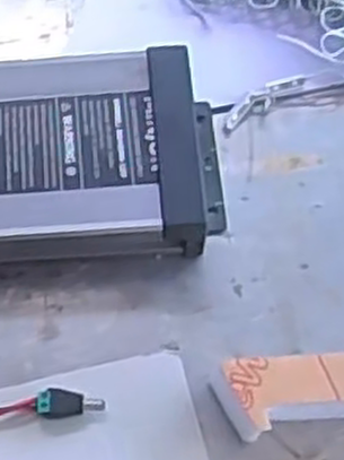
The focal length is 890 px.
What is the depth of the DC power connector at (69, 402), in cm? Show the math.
Opposite edges: (33, 403), (105, 403)
Actual size ≈ 3.7 cm
Apparent size = 105 - 33 = 72 px
Distance from the camera = focal length * actual size / apparent size = 890 * 3.7 / 72 = 45.7 cm
